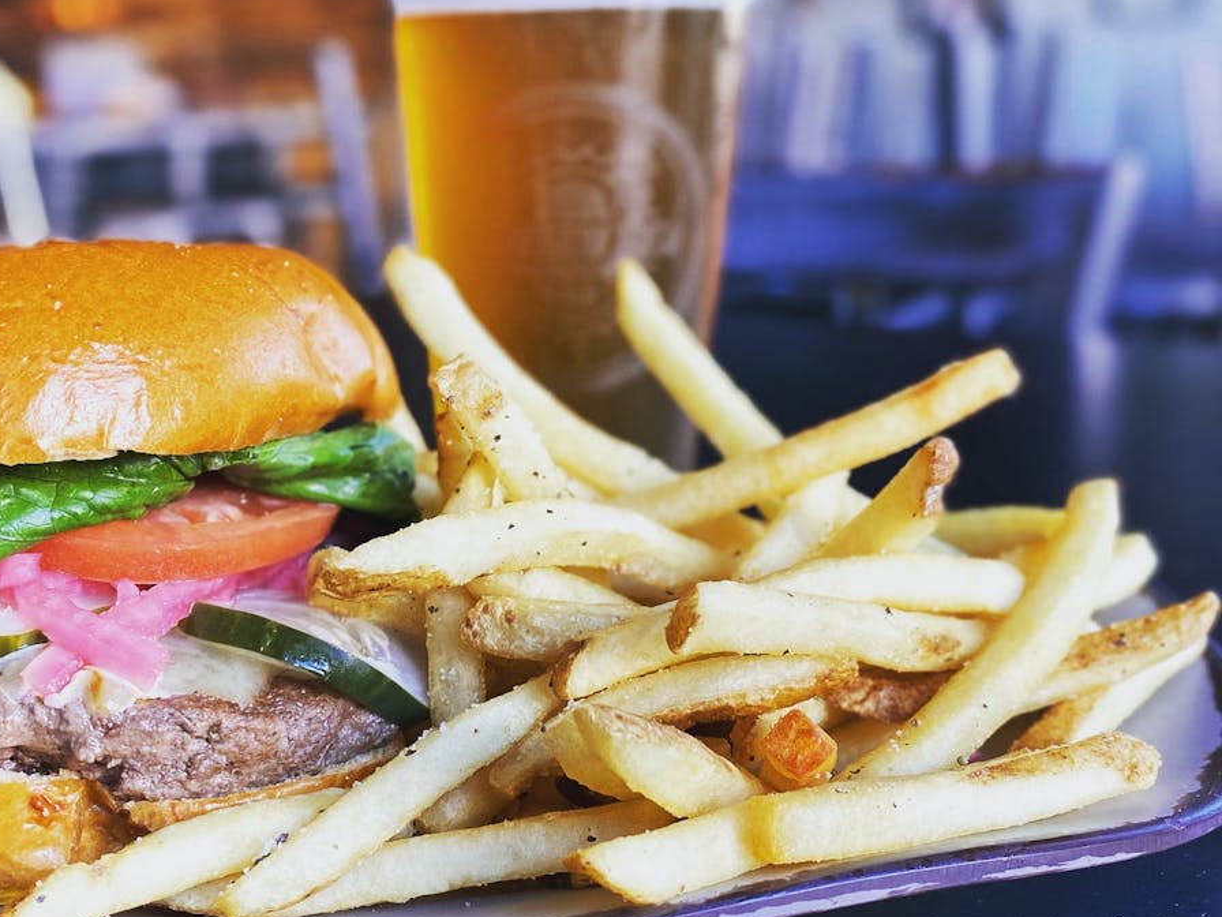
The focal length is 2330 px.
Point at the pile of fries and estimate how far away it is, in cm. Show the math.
Pixel: (692, 650)
Endpoints: (4, 912), (1207, 592)
Size in pixels = √((1207 - 4)² + (912 - 592)²) = 1245 px
Real size ≈ 20.3 cm
Depth = focal length · real size / size in pixels = 2330 · 20.3 / 1245 = 38.0 cm
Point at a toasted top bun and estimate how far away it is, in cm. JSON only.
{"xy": [51, 354], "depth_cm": 38.8}
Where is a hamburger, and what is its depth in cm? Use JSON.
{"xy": [53, 550], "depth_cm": 40.4}
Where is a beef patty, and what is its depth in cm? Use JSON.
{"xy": [98, 738], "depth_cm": 38.8}
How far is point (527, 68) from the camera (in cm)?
52.9
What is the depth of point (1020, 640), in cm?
39.0
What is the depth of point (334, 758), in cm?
40.1
